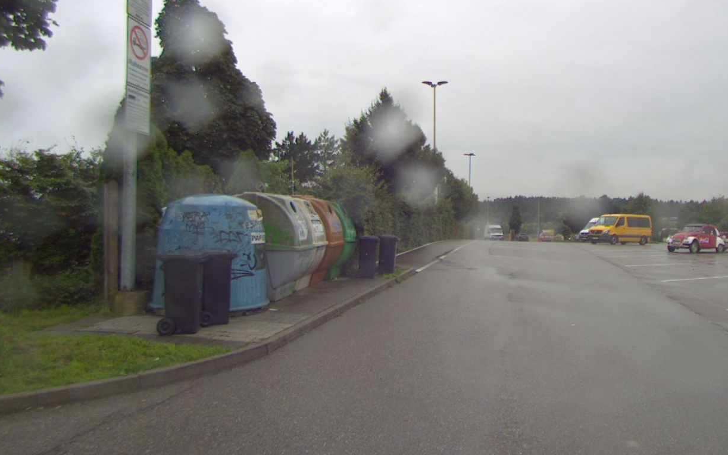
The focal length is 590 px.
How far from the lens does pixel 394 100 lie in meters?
24.5

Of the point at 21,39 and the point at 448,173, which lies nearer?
the point at 21,39

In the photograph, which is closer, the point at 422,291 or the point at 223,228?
the point at 223,228

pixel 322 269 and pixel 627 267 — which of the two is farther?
pixel 627 267

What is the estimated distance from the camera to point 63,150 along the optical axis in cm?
1106

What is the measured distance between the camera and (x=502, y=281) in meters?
12.9

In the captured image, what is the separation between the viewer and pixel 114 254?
29.8 ft

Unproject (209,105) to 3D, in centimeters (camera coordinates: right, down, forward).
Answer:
(-456, -349, 1777)

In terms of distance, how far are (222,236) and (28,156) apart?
16.4 feet

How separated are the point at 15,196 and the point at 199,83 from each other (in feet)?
21.7

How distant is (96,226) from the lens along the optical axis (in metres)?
9.03

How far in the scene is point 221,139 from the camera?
16.4 metres

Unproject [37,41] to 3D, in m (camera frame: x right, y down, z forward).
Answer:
(-3.81, -2.09, 7.13)

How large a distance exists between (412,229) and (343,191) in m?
14.7

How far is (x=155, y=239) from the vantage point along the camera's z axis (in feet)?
27.0

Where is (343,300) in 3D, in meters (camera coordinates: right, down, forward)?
(-0.33, 1.13, 9.57)

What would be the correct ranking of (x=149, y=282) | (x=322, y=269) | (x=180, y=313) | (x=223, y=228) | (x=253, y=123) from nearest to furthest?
1. (x=180, y=313)
2. (x=223, y=228)
3. (x=149, y=282)
4. (x=322, y=269)
5. (x=253, y=123)

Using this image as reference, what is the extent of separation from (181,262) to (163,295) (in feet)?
1.33

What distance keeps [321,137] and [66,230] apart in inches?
2270

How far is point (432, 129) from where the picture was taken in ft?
132

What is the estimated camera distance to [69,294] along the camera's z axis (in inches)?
371

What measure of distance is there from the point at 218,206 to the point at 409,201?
19300mm

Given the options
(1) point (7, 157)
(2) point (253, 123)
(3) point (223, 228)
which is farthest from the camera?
(2) point (253, 123)
